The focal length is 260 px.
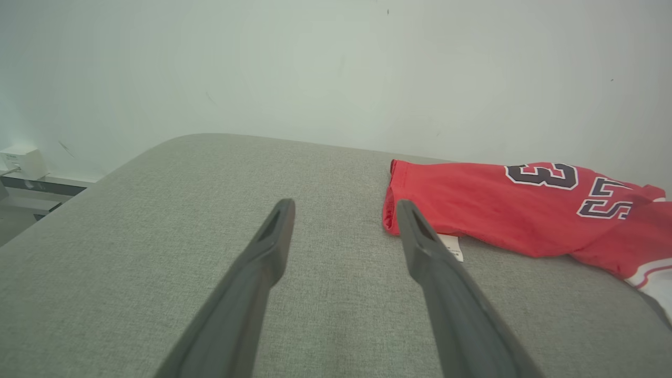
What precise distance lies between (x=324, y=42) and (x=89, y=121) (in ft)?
2.17

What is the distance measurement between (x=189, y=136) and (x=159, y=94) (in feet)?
0.81

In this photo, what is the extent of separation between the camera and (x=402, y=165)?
35.7 cm

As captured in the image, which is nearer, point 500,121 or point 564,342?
point 564,342

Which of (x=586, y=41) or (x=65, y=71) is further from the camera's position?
(x=65, y=71)

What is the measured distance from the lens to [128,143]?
0.69 meters

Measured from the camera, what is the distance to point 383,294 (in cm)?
21.0

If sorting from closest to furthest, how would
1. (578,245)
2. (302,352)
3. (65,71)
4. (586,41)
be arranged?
(302,352)
(578,245)
(586,41)
(65,71)

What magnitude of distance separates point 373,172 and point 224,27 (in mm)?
481

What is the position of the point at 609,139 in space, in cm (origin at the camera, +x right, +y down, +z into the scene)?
(73.3, -13.5, 64.1)

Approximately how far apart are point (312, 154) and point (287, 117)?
26.5 centimetres

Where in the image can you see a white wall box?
(20, 162)

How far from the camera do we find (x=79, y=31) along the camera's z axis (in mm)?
560

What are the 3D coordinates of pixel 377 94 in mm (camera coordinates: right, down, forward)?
(100, -226, 612)

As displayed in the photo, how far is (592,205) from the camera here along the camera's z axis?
276 mm

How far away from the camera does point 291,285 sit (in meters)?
0.21

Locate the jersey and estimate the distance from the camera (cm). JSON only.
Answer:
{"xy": [499, 209], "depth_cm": 28.5}

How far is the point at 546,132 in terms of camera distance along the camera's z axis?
25.21 inches

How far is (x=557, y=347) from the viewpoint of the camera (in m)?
0.19
